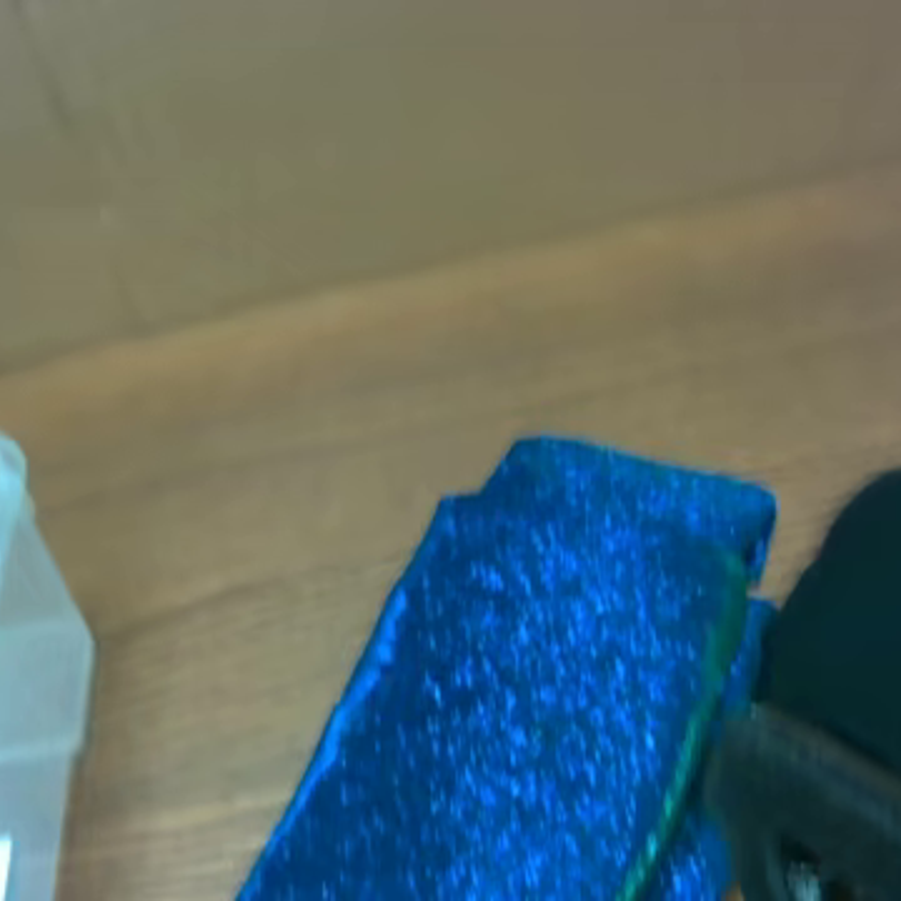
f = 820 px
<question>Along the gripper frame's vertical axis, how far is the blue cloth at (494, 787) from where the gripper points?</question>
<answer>Go 17.1 centimeters down.</answer>
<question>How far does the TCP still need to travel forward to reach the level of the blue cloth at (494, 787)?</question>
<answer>15.2 centimeters from the fingertips.</answer>
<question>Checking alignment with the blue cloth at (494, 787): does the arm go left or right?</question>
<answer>The answer is right.</answer>
